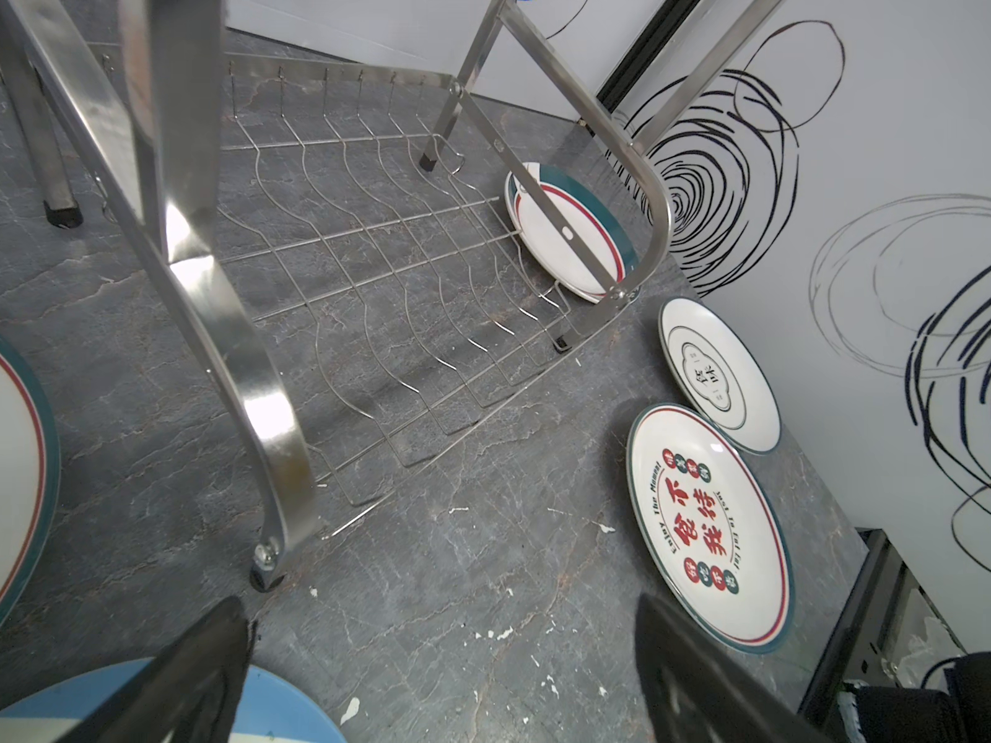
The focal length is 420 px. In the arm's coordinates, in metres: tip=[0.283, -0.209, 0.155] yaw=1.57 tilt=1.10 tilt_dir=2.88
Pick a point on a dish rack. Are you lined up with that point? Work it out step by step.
Dish rack: pixel (404, 313)
Going straight down, the gripper lands at: (304, 643)
Offset right in the picture ≈ 0.042 m
Offset up in the picture ≈ 0.213 m
Picture right, in the arm's axes = (cos(yaw), sin(yaw)) = (cos(1.57), sin(1.57)) = (0.001, 1.000)
Picture up, in the arm's axes = (-sin(yaw), cos(yaw)) = (-1.000, 0.001)
Move = offset right × picture right + offset up × picture up = 0.042 × (0.001, 1.000) + 0.213 × (-1.000, 0.001) = (-0.213, 0.042) m
Goal = tip + move = (0.283, -0.209) + (-0.213, 0.042) = (0.070, -0.167) m
Distance to move = √((-0.213)² + 0.042²) = 0.217 m
Lined up (within 0.02 m)? 0.217 ≥ 0.02, so no
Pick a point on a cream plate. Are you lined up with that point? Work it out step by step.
Cream plate: pixel (702, 506)
Going straight down, the gripper lands at: (304, 643)
Offset right in the picture ≈ 0.349 m
Offset up in the picture ≈ 0.106 m
Picture right, in the arm's axes = (cos(yaw), sin(yaw)) = (cos(1.57), sin(1.57)) = (0.001, 1.000)
Picture up, in the arm's axes = (-sin(yaw), cos(yaw)) = (-1.000, 0.001)
Move = offset right × picture right + offset up × picture up = 0.349 × (0.001, 1.000) + 0.106 × (-1.000, 0.001) = (-0.106, 0.349) m
Goal = tip + move = (0.283, -0.209) + (-0.106, 0.349) = (0.177, 0.140) m
Distance to move = √((-0.106)² + 0.349²) = 0.365 m
Lined up (within 0.02 m)? 0.365 ≥ 0.02, so no
